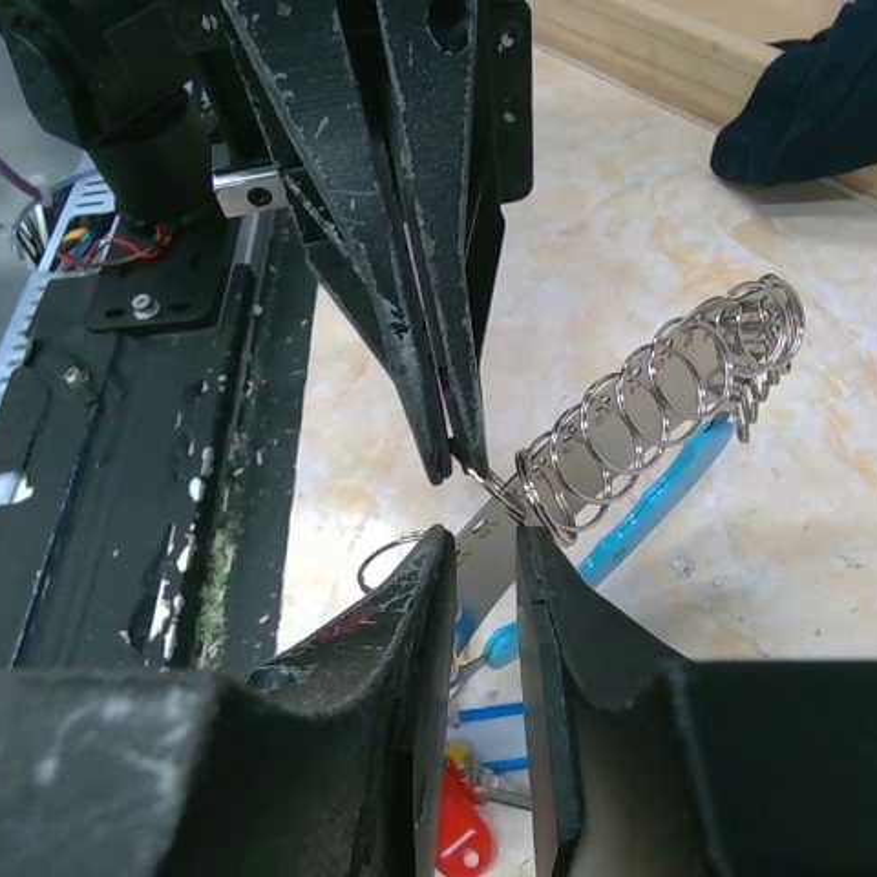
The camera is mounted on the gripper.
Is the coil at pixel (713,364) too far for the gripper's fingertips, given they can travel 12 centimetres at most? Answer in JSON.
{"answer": false}
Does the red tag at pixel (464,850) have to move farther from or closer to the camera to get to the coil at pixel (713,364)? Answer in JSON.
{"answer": "closer"}
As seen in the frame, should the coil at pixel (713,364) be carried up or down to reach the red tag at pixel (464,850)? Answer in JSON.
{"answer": "down"}
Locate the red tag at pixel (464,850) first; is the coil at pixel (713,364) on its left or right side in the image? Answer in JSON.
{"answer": "right"}
